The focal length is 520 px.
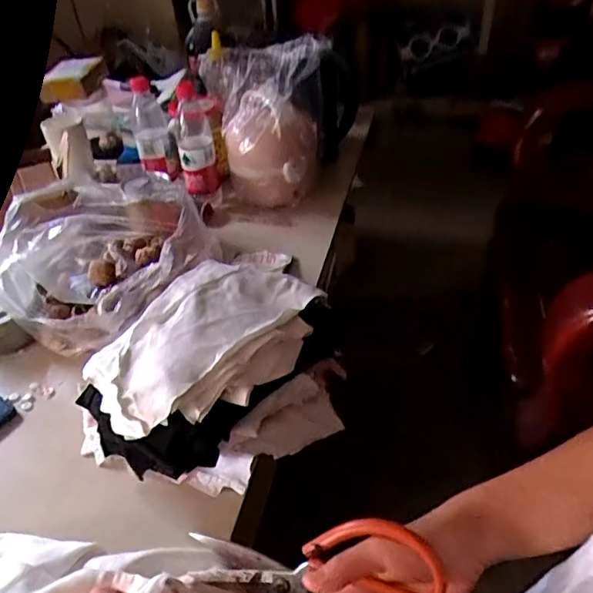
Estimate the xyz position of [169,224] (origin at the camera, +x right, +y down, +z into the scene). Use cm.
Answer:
(-19.3, -10.9, 78.4)

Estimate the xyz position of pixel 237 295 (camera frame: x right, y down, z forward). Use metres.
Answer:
(-0.066, -0.001, 0.578)

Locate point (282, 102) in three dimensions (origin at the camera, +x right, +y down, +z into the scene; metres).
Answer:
(-0.022, -0.306, 0.814)

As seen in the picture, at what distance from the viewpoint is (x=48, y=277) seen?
30.70 inches

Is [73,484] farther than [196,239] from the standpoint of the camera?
No

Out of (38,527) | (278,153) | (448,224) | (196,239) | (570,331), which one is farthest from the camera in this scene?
(448,224)

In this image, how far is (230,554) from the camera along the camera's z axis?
1.313 feet

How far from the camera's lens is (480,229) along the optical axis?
1451 millimetres

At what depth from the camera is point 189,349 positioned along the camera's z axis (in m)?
0.514

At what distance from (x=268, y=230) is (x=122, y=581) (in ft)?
1.928

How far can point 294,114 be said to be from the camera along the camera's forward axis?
2.780ft

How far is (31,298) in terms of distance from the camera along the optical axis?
2.187 feet

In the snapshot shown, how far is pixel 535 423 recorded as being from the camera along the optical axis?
2.430 ft

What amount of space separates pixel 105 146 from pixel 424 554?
3.459ft

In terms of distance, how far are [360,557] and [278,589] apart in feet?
0.252

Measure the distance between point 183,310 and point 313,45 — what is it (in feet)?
1.523

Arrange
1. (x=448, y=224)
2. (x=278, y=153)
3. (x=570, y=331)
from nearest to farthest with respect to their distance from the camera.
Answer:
(x=570, y=331), (x=278, y=153), (x=448, y=224)

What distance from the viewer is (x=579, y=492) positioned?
14.32 inches

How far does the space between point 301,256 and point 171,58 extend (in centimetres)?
108.1

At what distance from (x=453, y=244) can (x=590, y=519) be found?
48.81 inches

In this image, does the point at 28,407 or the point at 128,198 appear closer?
the point at 28,407

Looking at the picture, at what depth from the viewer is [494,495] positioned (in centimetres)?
37.1

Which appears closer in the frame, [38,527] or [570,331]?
[38,527]
